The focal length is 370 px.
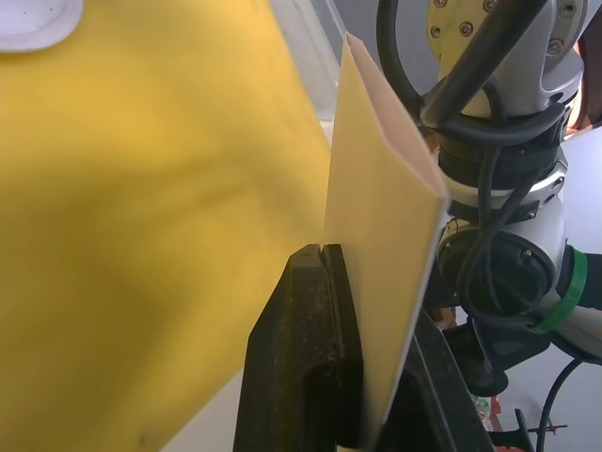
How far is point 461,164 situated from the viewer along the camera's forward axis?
19.0cm

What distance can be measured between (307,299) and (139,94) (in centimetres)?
15.8

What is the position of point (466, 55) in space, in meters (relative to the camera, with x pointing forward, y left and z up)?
(0.096, -0.045, 0.044)

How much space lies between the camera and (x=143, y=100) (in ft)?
0.591

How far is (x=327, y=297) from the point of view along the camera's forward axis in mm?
66

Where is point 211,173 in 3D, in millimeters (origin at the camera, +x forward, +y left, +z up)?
(204, 47, 26)

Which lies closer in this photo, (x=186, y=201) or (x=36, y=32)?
(x=36, y=32)

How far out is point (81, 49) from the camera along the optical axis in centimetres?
16.0

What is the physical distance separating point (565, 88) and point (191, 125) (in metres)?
0.178

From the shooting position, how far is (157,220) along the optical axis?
0.528 ft

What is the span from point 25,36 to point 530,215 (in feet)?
0.814

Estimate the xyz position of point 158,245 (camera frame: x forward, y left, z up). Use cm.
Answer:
(15.7, 5.8, -1.0)

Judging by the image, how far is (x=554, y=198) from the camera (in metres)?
0.216

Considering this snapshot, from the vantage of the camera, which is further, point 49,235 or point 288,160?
point 288,160

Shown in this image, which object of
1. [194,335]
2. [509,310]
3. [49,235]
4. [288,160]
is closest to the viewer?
[49,235]

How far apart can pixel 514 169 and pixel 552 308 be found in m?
0.115

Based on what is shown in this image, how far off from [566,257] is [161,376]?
257 millimetres

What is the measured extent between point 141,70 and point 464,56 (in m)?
0.156

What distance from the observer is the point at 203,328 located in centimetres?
16.2

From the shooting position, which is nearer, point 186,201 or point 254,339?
point 254,339

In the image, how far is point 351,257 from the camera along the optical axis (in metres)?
0.067

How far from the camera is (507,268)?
0.220m

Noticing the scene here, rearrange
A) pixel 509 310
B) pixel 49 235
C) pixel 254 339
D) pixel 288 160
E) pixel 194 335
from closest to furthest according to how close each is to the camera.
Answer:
pixel 254 339
pixel 49 235
pixel 194 335
pixel 509 310
pixel 288 160
